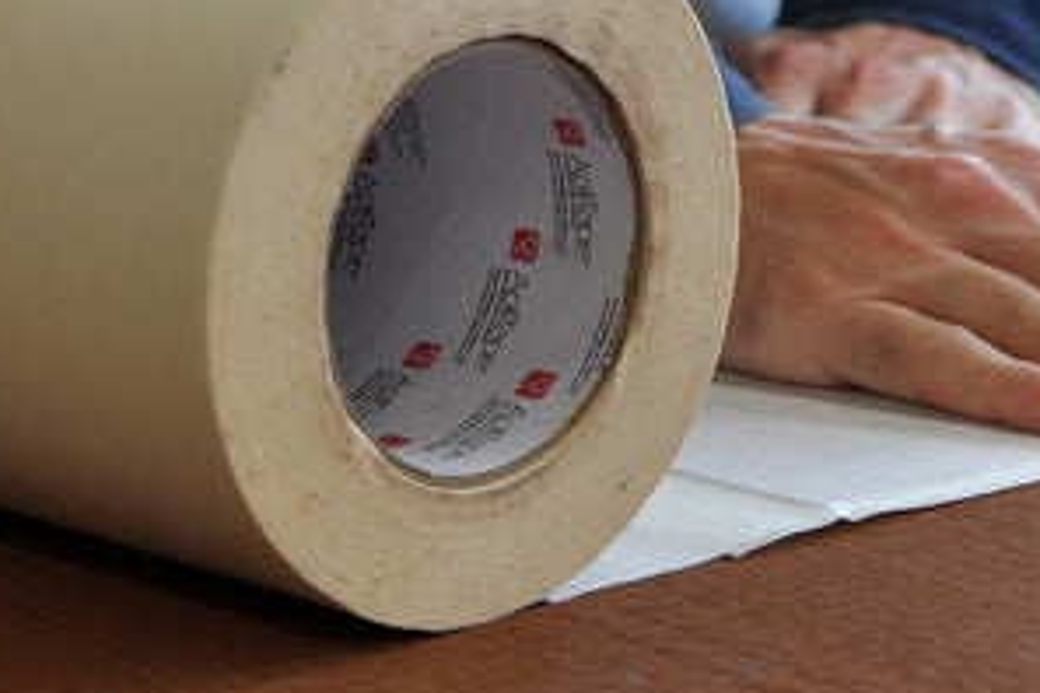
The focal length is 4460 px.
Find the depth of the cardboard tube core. Roughly 79.0 centimeters.
